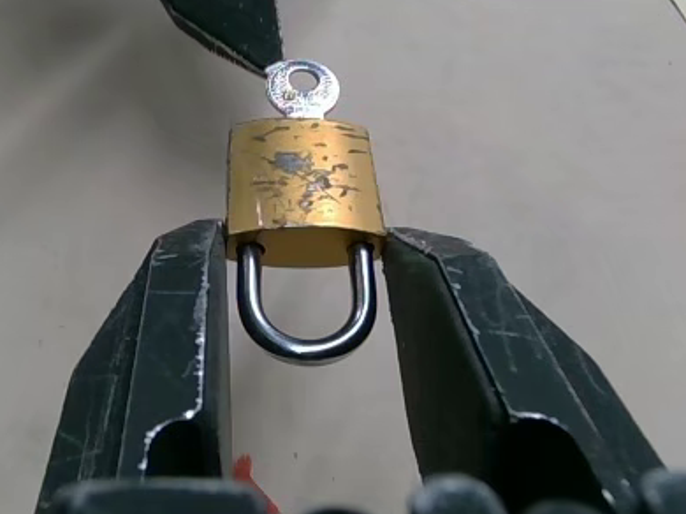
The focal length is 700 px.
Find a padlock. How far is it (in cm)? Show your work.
Pixel: (305, 199)
Opposite edges: (227, 212), (380, 212)
Apparent size = 380 − 227 = 153 px
Actual size ≈ 2.3 cm
Distance from the camera = focal length × actual size / apparent size = 700 × 2.3 / 153 = 10.5 cm
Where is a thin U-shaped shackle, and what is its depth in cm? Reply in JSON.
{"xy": [301, 352], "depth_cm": 9.7}
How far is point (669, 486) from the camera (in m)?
0.049
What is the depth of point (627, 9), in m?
0.311
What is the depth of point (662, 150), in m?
0.266
